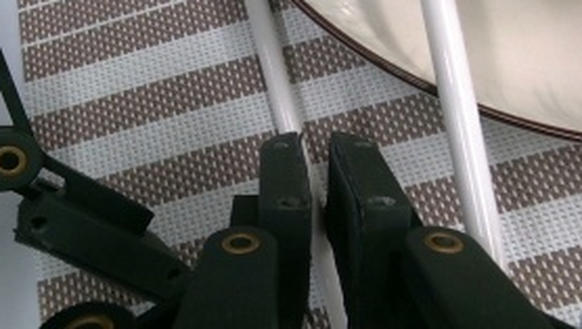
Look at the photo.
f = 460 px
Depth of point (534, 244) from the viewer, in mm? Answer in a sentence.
The z-distance from the camera to point (534, 244) is 107 mm.
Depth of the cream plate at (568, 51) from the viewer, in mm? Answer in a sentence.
The z-distance from the camera to the cream plate at (568, 51) is 109 mm.
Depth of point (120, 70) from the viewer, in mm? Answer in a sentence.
The z-distance from the camera to point (120, 70) is 126 mm.
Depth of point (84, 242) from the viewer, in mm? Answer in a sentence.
The z-distance from the camera to point (84, 242) is 81 mm.
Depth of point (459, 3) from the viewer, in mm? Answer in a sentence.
The z-distance from the camera to point (459, 3) is 117 mm.
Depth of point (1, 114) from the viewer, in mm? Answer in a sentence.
The z-distance from the camera to point (1, 114) is 126 mm.
